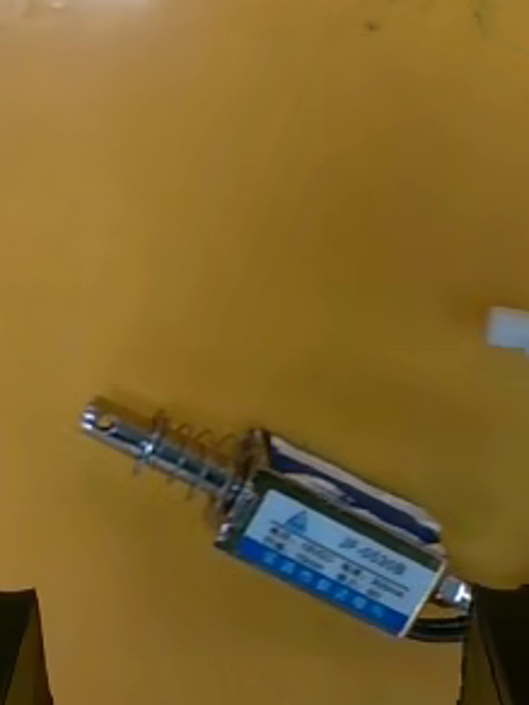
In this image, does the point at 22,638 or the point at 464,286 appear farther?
the point at 464,286

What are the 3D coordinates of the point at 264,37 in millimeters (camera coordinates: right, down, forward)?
(0, -44, 127)

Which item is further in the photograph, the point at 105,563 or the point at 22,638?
the point at 105,563

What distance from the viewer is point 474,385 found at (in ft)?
0.472

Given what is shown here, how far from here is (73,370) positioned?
0.139 m

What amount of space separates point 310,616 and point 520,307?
5.6 centimetres

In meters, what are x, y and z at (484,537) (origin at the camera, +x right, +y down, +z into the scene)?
(0.033, 0.027, 0.151)

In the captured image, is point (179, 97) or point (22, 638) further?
point (179, 97)

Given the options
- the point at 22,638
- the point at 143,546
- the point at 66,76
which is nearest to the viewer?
the point at 22,638

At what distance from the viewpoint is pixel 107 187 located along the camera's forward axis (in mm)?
132

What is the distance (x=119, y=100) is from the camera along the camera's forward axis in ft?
0.421

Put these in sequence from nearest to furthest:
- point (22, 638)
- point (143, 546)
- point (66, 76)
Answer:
point (22, 638) < point (66, 76) < point (143, 546)

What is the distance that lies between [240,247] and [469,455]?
0.047 metres

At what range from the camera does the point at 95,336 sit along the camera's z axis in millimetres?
138

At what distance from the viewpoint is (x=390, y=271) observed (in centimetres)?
13.8

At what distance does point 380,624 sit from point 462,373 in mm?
36

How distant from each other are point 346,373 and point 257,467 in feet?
0.068

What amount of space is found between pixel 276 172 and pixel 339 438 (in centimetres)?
4.1

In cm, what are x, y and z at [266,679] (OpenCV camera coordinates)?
(0.0, 4.9, 15.6)

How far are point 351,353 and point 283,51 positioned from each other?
45 millimetres

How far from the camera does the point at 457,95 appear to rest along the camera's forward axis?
5.16 inches

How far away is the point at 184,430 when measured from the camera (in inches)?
5.60

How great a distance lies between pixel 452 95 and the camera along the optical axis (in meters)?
0.131
